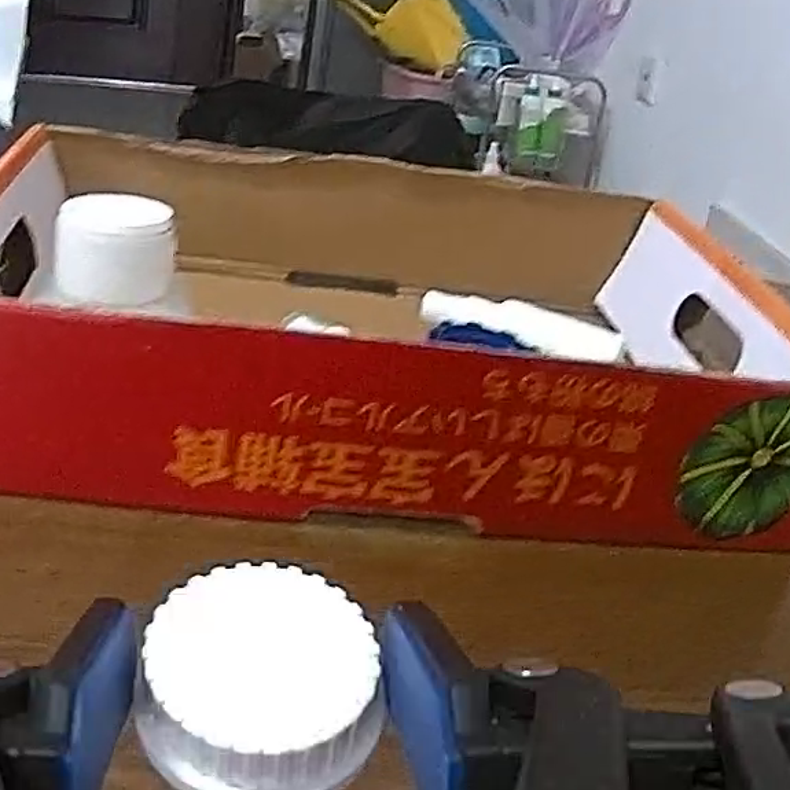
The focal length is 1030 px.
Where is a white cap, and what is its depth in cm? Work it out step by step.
Pixel: (113, 242)
Edge pixels: (55, 250), (175, 250)
Size in the image = 175 - 55 = 120 px
True size ≈ 4.3 cm
Distance from the camera = focal length × true size / size in the image = 1030 × 4.3 / 120 = 36.9 cm
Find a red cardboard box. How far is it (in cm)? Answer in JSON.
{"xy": [716, 440], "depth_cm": 31.5}
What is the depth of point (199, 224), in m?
0.51
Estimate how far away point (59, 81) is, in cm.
442.8
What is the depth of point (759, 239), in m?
1.35
